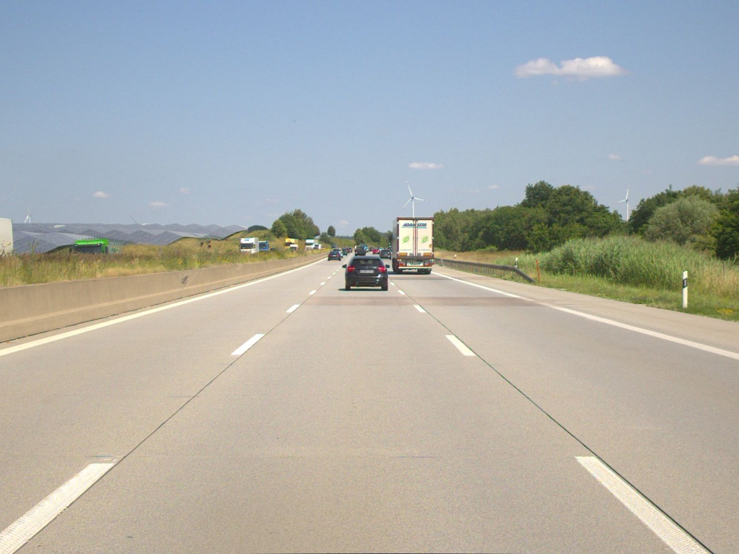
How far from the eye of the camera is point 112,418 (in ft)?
47.6

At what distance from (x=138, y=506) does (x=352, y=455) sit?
267cm

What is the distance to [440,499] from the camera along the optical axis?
9838mm

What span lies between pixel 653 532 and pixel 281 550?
82.4 inches

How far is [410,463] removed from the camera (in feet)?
37.4

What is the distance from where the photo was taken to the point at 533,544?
8391 mm

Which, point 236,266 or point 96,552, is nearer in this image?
point 96,552

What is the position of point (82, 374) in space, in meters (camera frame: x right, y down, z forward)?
(-3.51, 1.18, 19.36)

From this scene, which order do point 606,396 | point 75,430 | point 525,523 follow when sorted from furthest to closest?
point 606,396, point 75,430, point 525,523

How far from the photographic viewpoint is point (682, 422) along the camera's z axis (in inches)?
567

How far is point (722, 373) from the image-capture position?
19952mm

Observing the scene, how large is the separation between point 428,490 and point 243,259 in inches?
2668

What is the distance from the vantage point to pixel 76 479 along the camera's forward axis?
1061 cm

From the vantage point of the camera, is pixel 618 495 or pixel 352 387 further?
pixel 352 387

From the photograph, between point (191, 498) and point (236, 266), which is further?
point (236, 266)

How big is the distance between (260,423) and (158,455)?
8.05ft

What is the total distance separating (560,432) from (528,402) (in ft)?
8.59

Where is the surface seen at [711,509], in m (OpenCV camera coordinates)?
(2.04, 1.38, 9.47)

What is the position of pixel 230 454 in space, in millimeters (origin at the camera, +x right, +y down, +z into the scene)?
(-1050, 1333, 11947)

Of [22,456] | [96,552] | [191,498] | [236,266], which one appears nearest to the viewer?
[96,552]

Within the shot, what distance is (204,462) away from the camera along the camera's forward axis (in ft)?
37.7

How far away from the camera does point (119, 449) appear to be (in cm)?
1216

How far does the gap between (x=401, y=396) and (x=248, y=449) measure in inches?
189
